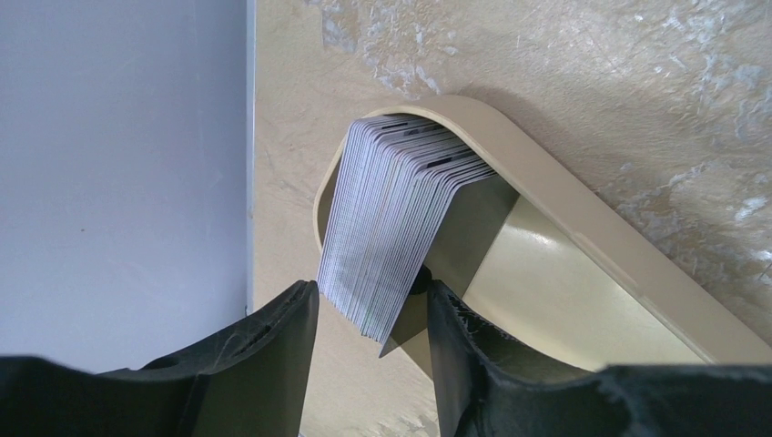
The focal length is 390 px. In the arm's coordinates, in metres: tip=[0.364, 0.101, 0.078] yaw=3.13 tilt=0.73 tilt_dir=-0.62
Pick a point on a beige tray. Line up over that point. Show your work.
Beige tray: at (548, 263)
Where the gripper would land: (371, 288)
Gap right in the picture: about 0.049 m
Gap up in the picture: about 0.001 m
Picture right, in the arm's axes = (cos(yaw), sin(yaw)) = (cos(3.13), sin(3.13)) = (-1.000, 0.012)
Picture up, in the arm's axes = (-sin(yaw), cos(yaw)) = (-0.012, -1.000)
Move = gap right * picture right + gap up * picture up = 0.049 * (-1.000, 0.012) + 0.001 * (-0.012, -1.000) = (-0.049, 0.000) m
New position = tip + move = (0.364, 0.101) + (-0.049, 0.000) = (0.315, 0.101) m
Length of the move = sqrt((-0.049)^2 + 0.000^2) = 0.049 m
Lined up before moving (within 0.02 m)? 0.049 >= 0.02, so no
